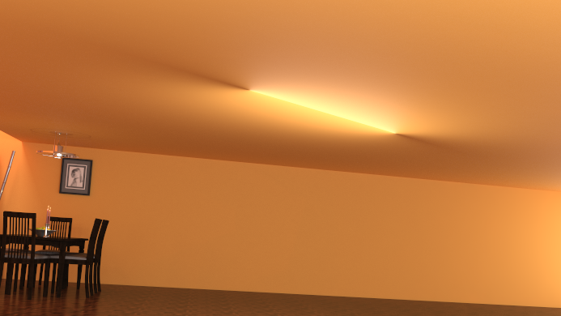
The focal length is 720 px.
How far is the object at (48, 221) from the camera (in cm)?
775.6
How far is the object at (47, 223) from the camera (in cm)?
724.9
